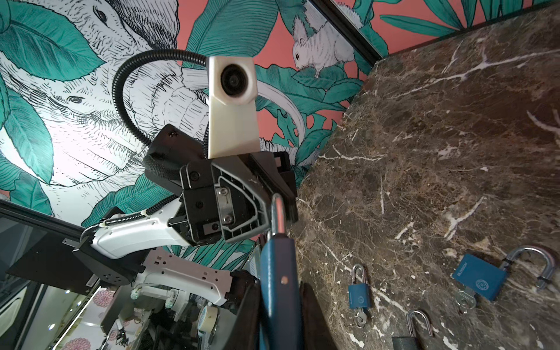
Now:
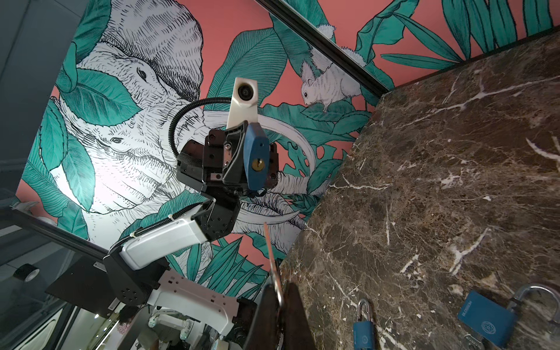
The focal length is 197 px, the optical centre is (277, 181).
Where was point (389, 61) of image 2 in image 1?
[387, 23]
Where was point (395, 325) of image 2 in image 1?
[390, 286]
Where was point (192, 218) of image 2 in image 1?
moved
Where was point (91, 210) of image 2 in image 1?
[52, 182]
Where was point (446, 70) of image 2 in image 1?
[447, 37]
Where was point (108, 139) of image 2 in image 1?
[65, 98]
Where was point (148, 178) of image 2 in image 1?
[120, 146]
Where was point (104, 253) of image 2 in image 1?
[74, 229]
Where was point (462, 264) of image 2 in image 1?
[457, 230]
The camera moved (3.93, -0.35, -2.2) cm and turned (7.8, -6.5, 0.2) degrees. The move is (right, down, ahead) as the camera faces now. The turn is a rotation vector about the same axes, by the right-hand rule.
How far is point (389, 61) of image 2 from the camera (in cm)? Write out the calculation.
Same point in image 1: (387, 23)
Lens distortion: small, but non-square pixels can throw off triangulation
Estimated depth: about 58.7 cm
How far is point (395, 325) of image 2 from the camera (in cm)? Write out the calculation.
Same point in image 1: (390, 286)
Lens distortion: small, but non-square pixels can throw off triangulation
Estimated depth: about 28.9 cm
